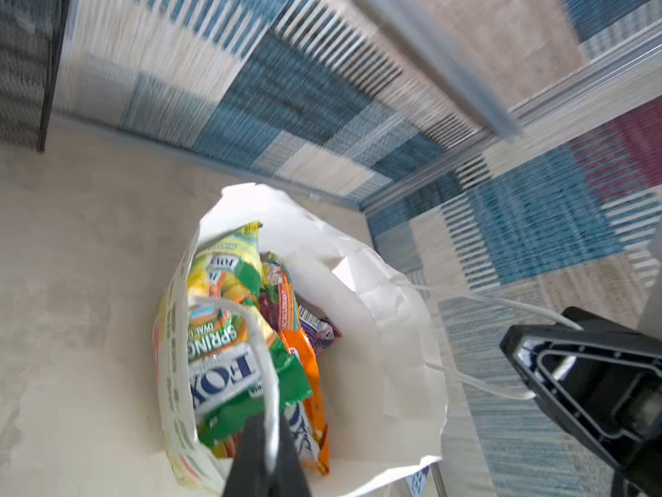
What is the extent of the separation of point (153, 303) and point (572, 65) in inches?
32.30

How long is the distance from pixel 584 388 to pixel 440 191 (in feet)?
2.310

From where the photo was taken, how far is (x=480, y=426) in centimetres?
76.8

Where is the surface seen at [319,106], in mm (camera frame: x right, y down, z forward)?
(-26, -243, 589)

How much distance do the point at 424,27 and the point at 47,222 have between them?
1.755ft

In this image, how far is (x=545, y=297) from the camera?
2.364 ft

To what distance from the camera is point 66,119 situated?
404mm

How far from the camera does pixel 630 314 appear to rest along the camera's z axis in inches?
25.49

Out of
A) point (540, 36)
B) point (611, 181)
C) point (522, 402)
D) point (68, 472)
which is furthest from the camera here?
point (522, 402)

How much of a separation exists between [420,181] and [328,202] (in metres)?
0.253

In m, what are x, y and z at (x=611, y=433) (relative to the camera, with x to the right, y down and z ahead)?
(0.142, 0.091, 0.198)

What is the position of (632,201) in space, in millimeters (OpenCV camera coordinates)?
(503, -75, 662)

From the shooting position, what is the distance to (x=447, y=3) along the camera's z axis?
0.478 m

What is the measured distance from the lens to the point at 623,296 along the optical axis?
656 mm

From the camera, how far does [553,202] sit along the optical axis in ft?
2.395

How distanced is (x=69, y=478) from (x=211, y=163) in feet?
1.618

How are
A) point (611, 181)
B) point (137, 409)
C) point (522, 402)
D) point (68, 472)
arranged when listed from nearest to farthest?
point (68, 472)
point (137, 409)
point (611, 181)
point (522, 402)

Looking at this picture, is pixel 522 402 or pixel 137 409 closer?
pixel 137 409

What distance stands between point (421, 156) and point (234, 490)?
33.57 inches

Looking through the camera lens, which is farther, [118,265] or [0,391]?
[118,265]

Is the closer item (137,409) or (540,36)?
(137,409)

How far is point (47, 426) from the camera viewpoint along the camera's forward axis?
281mm

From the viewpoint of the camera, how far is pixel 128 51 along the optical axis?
15.13 inches
